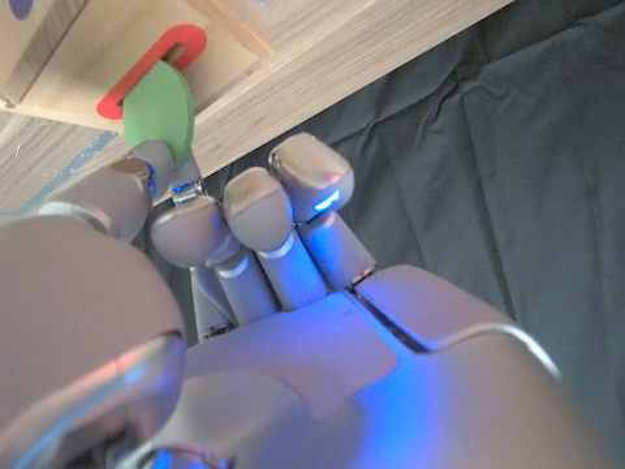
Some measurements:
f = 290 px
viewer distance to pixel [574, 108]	41 cm
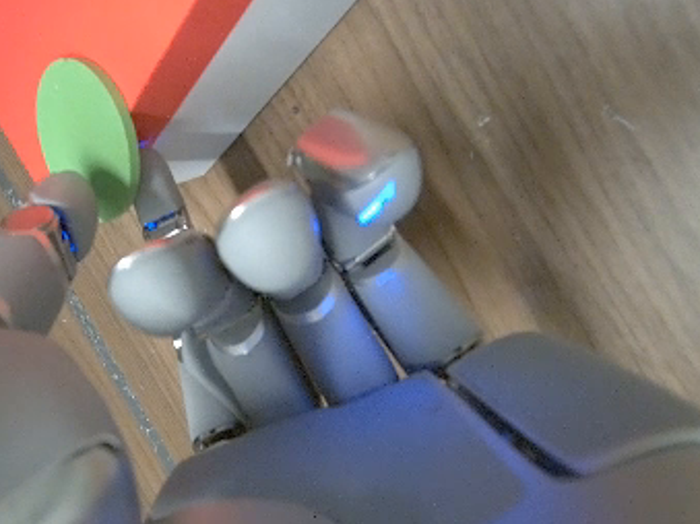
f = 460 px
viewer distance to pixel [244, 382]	9 cm
